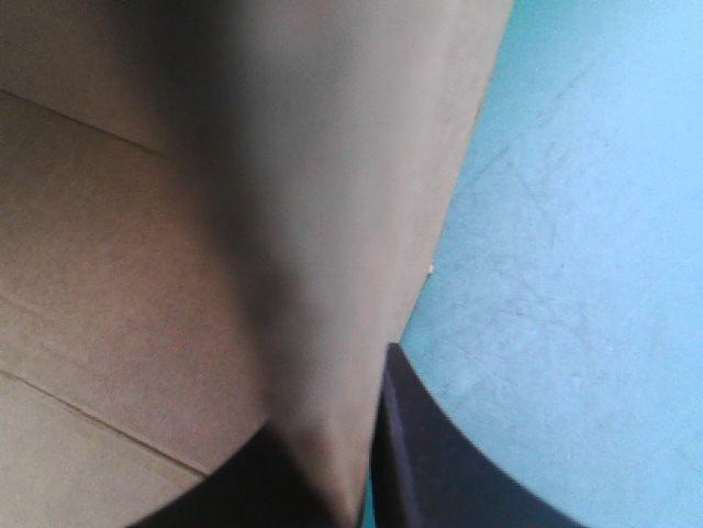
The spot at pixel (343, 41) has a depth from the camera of 23 cm.
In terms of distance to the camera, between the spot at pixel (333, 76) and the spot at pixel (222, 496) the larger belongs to the spot at pixel (333, 76).
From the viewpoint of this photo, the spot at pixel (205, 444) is 18 cm away.
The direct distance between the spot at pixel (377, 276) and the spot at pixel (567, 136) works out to 9 cm.
